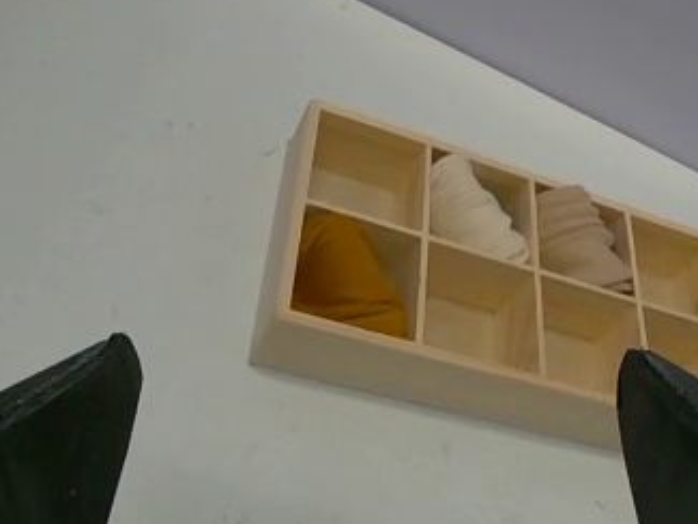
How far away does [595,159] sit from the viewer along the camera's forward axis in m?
0.669

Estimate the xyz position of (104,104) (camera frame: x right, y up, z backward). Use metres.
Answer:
(-0.150, 0.097, -0.529)

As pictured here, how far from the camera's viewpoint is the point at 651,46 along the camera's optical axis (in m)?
0.632

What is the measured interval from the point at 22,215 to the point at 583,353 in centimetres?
35.2

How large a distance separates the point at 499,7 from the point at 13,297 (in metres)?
0.412

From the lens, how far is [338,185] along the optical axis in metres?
0.554

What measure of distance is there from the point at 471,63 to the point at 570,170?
0.120 meters

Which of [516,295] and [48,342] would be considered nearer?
[48,342]

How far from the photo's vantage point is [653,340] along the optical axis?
552 mm

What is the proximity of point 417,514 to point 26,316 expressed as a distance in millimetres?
229

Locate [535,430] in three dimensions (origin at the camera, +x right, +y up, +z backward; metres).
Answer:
(0.114, -0.103, -0.505)

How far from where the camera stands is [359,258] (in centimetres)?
46.4

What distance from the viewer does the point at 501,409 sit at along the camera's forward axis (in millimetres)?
487

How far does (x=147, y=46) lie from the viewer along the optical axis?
567 mm

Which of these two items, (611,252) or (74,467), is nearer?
(74,467)

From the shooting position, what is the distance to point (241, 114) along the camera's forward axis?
0.563 m

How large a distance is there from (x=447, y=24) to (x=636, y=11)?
14.6 centimetres

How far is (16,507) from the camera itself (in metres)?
0.108

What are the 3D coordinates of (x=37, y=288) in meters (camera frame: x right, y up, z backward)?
(-0.162, -0.014, -0.450)

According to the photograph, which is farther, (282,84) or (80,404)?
(282,84)

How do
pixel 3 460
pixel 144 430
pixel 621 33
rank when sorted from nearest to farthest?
pixel 3 460, pixel 144 430, pixel 621 33

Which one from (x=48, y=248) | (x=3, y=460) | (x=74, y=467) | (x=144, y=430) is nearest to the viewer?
(x=3, y=460)

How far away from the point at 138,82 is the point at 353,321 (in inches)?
8.80
